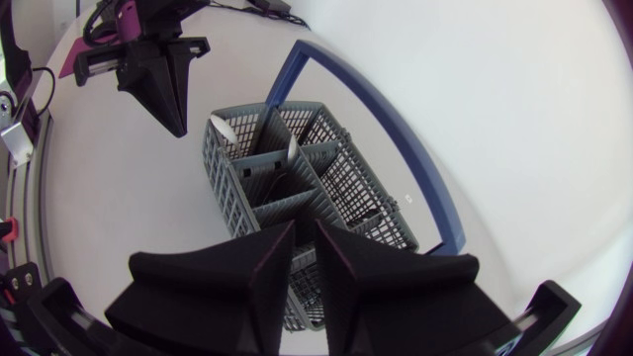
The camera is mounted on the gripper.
(1) The grey cutlery basket at (228, 194) is how far from the camera? (in inches)
Solution: 7.7 inches
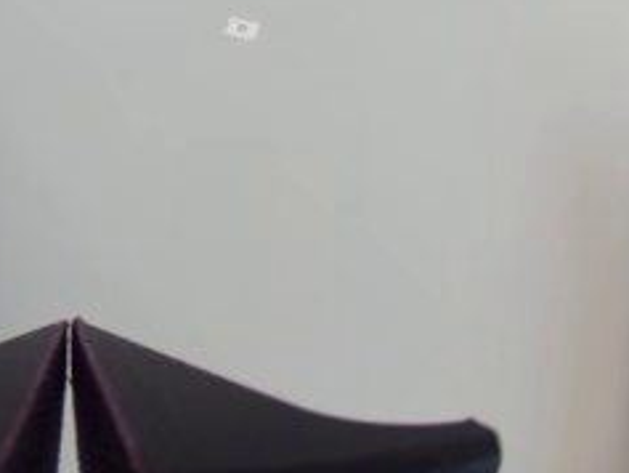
(2) Point (210, 415) is how far from the camera? (in inches)
Solution: 2.3 inches
